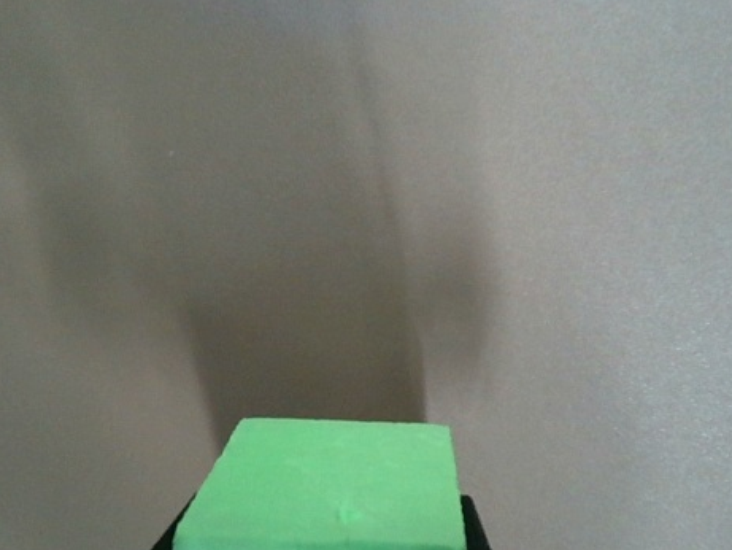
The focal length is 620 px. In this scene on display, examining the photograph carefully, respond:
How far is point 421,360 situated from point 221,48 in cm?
11.5

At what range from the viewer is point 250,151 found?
0.197 m

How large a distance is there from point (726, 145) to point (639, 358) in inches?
2.52

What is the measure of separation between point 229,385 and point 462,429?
0.268 ft

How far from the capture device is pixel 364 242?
0.638 feet

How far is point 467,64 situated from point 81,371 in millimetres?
171

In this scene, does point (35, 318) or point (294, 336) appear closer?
point (294, 336)

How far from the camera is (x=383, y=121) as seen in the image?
0.187 m

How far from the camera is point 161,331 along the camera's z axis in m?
0.215

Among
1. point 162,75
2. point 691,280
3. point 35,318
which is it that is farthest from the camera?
point 35,318

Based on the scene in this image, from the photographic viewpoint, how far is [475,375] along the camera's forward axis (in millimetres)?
194

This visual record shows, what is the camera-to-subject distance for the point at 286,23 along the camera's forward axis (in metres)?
0.188

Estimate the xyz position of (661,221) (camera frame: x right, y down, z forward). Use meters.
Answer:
(0.084, -0.015, 0.174)

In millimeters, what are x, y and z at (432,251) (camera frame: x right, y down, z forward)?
(21, -7, 190)

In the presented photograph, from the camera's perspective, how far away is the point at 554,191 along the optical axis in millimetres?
179

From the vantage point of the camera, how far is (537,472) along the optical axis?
195 millimetres

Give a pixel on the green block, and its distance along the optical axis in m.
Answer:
[327,526], 0.118 m

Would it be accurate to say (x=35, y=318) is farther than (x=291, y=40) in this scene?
Yes
